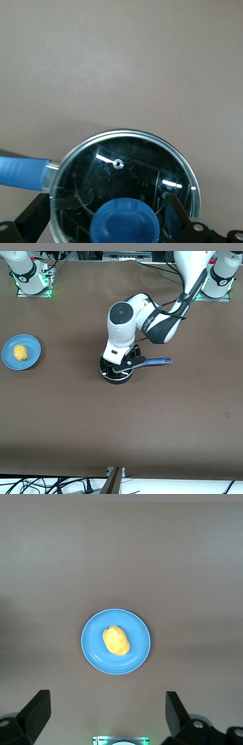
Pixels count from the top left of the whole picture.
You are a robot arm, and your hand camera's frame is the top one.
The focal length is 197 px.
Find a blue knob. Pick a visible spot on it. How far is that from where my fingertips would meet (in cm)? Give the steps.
Where the fingertips would meet: at (108, 198), depth: about 16.4 cm
Blue knob: at (124, 225), depth: about 15.6 cm
Ahead = object depth - fingertip depth = 15.6 - 16.4 = -0.8 cm
Right of the fingertips: about 1.3 cm
Down from the fingertips: about 1.9 cm
Total distance = sqrt(ahead^2 + right^2 + down^2) = sqrt((-0.8)^2 + 1.3^2 + 1.9^2) = 2.4 cm
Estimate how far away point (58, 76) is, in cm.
29.6
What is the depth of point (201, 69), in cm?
29.7
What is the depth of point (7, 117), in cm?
29.7
